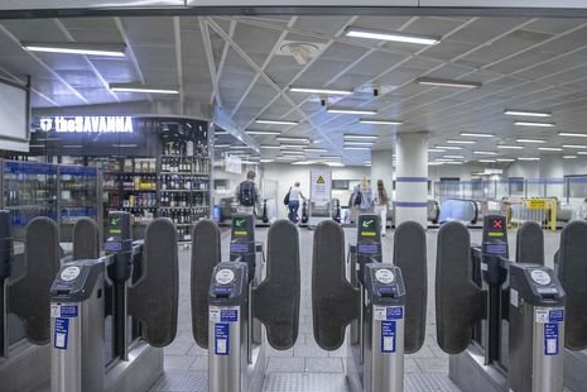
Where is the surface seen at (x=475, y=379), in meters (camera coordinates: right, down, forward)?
(1.21, 1.22, 3.22)

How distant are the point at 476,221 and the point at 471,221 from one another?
212mm

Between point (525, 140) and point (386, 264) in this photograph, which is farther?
point (525, 140)

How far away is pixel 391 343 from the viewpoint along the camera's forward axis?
7.69ft

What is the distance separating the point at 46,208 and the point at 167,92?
12.8ft

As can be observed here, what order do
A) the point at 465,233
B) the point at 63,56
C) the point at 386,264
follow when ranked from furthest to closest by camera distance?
the point at 63,56 > the point at 465,233 > the point at 386,264

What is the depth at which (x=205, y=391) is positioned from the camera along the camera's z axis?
349 centimetres

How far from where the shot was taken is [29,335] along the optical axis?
365 centimetres

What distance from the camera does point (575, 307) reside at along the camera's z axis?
3.42 m

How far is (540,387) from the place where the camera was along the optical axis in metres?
2.37

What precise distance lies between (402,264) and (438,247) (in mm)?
284

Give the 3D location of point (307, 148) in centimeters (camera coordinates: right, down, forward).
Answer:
(66, -220, 2235)

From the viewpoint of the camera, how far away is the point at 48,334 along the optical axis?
3.64m

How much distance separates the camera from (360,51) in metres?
6.92

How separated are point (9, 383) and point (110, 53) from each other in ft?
16.9

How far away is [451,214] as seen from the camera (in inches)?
802

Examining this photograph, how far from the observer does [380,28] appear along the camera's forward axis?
593cm

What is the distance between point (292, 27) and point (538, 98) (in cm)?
643

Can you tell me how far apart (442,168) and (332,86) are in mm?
29276

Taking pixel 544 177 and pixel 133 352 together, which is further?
pixel 544 177

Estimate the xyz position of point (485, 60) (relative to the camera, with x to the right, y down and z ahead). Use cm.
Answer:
(292, -206, 725)

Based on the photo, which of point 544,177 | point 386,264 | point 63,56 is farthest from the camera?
point 544,177

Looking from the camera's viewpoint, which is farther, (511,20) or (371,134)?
(371,134)
